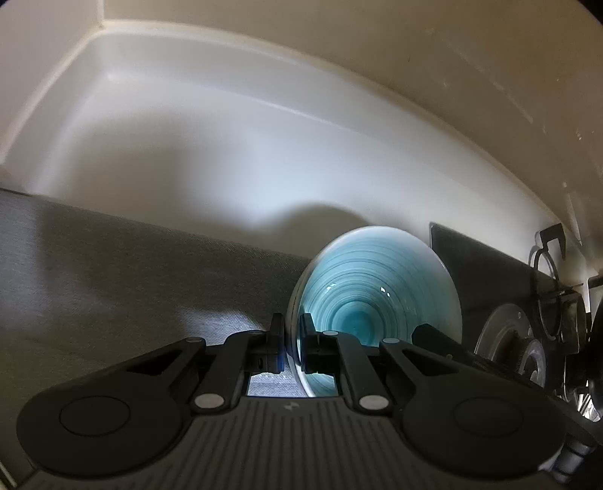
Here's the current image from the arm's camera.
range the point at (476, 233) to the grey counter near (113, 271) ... 37.0cm.
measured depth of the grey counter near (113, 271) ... 15.1cm.
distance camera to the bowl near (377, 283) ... 18.8cm.
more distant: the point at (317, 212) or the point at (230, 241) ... The point at (317, 212).
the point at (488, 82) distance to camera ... 18.0cm.
